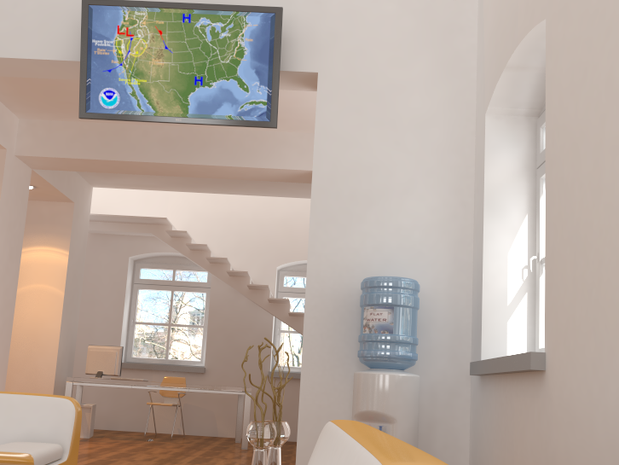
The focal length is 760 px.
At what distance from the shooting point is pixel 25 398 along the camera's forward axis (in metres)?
3.88

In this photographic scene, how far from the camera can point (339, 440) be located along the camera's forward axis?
84.5 inches

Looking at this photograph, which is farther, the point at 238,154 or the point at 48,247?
the point at 48,247

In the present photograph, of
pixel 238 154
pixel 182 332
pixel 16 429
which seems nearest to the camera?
pixel 16 429

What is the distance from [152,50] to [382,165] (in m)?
1.78

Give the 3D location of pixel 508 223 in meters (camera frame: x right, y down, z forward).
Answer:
(1.28, -0.05, 4.88)

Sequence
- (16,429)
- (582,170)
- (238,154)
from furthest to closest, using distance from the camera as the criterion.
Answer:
1. (238,154)
2. (16,429)
3. (582,170)

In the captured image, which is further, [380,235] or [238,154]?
[238,154]

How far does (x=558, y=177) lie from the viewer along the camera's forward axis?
3397 millimetres

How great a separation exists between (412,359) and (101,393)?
7.76m

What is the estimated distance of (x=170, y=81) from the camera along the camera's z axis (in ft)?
17.3

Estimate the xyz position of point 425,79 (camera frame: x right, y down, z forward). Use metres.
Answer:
(0.82, -1.08, 5.41)

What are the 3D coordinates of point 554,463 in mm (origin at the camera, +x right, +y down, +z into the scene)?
(1036, 977, 3186)

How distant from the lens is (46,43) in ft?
18.0

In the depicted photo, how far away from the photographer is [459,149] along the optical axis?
5.30m

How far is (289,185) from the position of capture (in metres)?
9.95

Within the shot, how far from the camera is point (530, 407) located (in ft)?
11.8

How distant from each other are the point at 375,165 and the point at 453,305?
1.10 metres

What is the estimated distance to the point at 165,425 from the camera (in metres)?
11.1

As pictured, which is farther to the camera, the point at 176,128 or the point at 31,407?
the point at 176,128

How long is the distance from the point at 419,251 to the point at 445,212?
0.32 m

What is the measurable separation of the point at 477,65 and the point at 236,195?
6864 mm

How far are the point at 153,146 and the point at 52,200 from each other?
2588 mm
